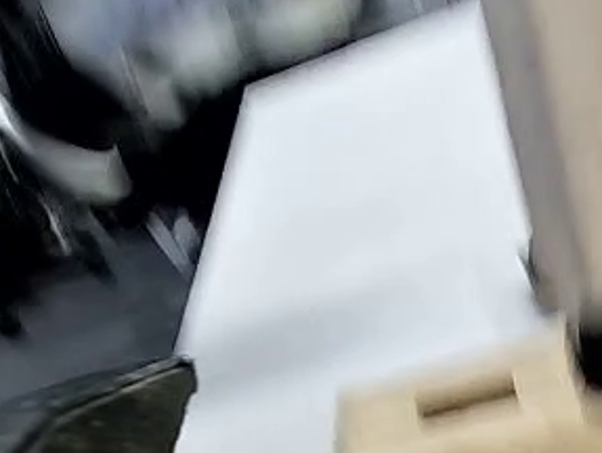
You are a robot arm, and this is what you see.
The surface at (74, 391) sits 78 mm from the camera.
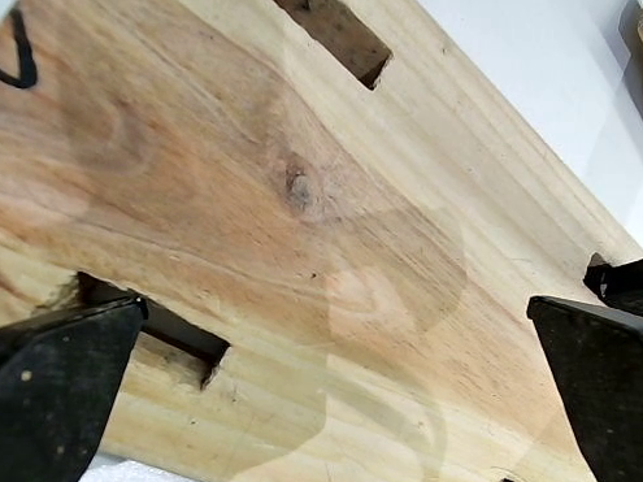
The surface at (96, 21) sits 97 mm from the camera.
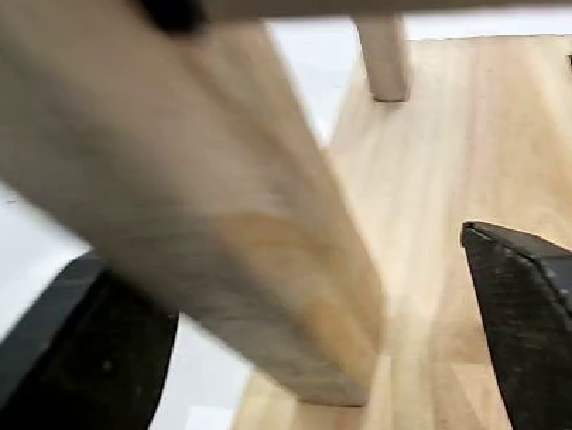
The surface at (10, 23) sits 37 mm from the camera.
